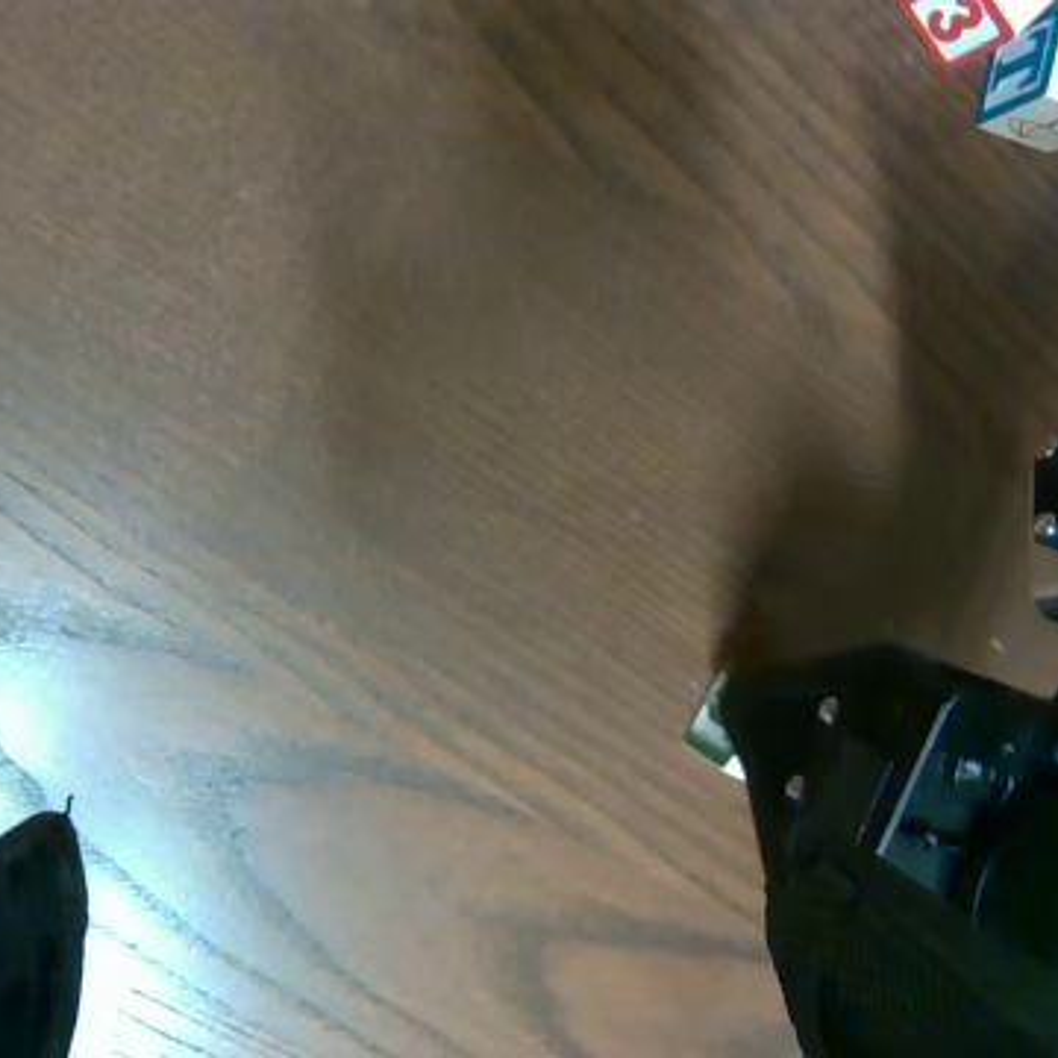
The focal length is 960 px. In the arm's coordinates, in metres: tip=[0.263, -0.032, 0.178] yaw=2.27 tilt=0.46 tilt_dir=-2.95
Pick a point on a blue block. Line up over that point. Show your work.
Blue block: pixel (1027, 57)
Where the gripper would land: (274, 608)
Offset right in the picture ≈ 0.231 m
Offset up in the picture ≈ 0.172 m
Picture right, in the arm's axes = (cos(yaw), sin(yaw)) = (cos(2.27), sin(2.27)) = (-0.644, 0.765)
Picture up, in the arm's axes = (-sin(yaw), cos(yaw)) = (-0.765, -0.644)
Move = offset right · picture right + offset up · picture up = 0.231 · (-0.644, 0.765) + 0.172 · (-0.765, -0.644) = (-0.280, 0.066) m
Target = tip + move = (0.263, -0.032) + (-0.280, 0.066) = (-0.017, 0.034) m
Length of the move = √((-0.280)² + 0.066²) = 0.288 m
Lined up to begin with (within 0.02 m)? 0.288 ≥ 0.02, so no
